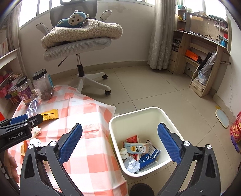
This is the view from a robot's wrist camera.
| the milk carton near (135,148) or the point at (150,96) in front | The milk carton near (135,148). |
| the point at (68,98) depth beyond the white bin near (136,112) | 0.05 meters. |
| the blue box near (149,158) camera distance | 0.40 meters. |
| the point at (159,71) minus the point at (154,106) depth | 0.56 meters. |
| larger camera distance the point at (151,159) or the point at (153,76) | The point at (153,76). |
